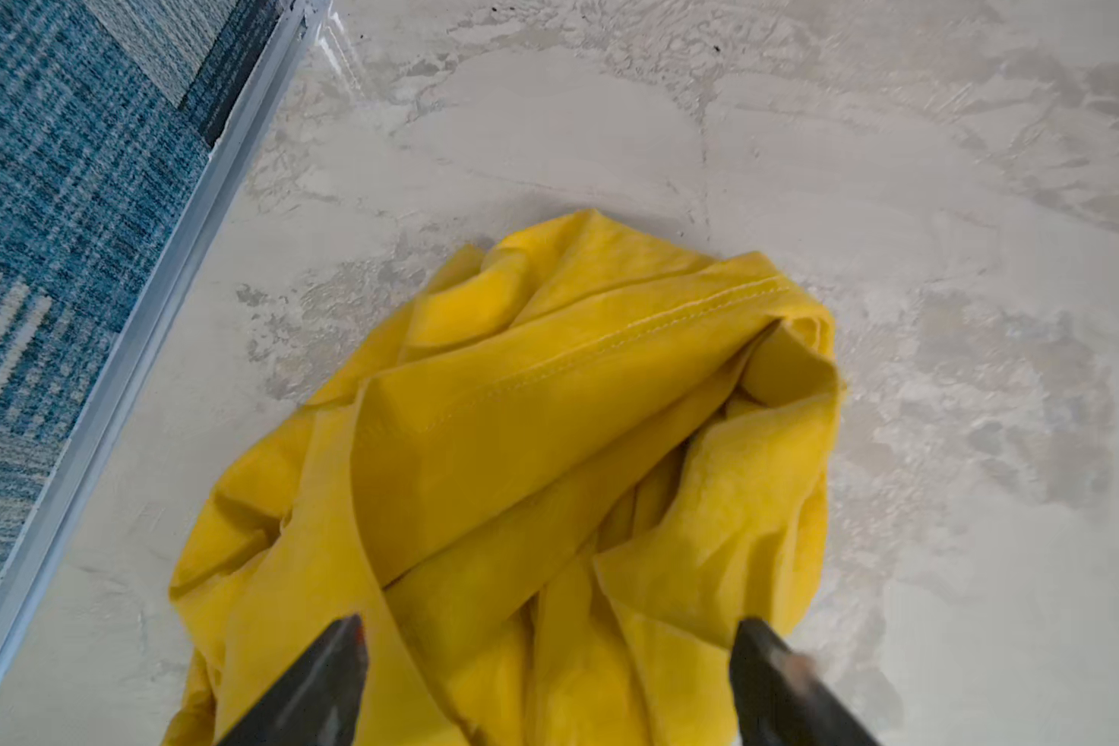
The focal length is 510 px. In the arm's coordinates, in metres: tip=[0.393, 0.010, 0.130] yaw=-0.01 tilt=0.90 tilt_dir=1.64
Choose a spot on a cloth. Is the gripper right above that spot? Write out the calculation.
Cloth: pixel (555, 429)
Spot straight below the gripper: (570, 629)
Error right in the picture ≈ -0.001 m
Error up in the picture ≈ 0.052 m
Picture right, in the arm's axes = (cos(yaw), sin(yaw)) = (cos(-0.01), sin(-0.01)) = (1.000, -0.010)
Picture up, in the arm's axes = (-sin(yaw), cos(yaw)) = (0.010, 1.000)
Move = error right * picture right + error up * picture up = -0.001 * (1.000, -0.010) + 0.052 * (0.010, 1.000) = (0.000, 0.052) m
New position = tip + move = (0.393, 0.010) + (0.000, 0.052) = (0.393, 0.062) m
Distance to move = sqrt(0.000^2 + 0.052^2) = 0.052 m
Lined up (within 0.02 m)? 0.052 >= 0.02, so no
